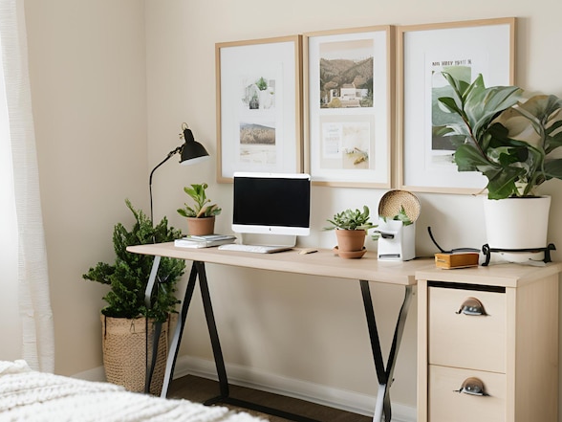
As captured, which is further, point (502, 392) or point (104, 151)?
point (104, 151)

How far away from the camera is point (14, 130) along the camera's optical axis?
3232 mm

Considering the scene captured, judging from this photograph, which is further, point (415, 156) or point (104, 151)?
point (104, 151)

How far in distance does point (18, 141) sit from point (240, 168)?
1.05 meters

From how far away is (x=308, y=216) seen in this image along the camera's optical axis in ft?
11.0

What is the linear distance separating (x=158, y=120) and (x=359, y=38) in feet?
4.29

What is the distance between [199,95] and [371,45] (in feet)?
3.40

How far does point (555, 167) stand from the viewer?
8.74ft

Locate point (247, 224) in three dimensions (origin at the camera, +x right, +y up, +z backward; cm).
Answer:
(-16, -6, -354)

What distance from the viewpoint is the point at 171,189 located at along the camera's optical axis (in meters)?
4.03

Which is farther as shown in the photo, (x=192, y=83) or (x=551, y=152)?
(x=192, y=83)

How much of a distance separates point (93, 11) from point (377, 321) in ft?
6.79

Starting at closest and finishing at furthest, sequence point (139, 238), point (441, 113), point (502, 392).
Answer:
point (502, 392), point (441, 113), point (139, 238)

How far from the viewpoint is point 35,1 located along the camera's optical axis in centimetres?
348

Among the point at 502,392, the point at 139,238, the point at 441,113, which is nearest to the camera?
the point at 502,392

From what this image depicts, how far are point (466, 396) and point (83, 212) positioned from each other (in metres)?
2.11

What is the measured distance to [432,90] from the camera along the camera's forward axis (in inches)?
122

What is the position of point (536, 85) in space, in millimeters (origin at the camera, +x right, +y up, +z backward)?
(977, 478, -2866)

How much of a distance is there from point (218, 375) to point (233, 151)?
1.10 meters

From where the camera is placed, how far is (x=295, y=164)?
3.51 meters

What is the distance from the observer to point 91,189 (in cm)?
378

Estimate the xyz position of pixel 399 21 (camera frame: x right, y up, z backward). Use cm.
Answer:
(50, 80, -318)

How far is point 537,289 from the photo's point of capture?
265cm
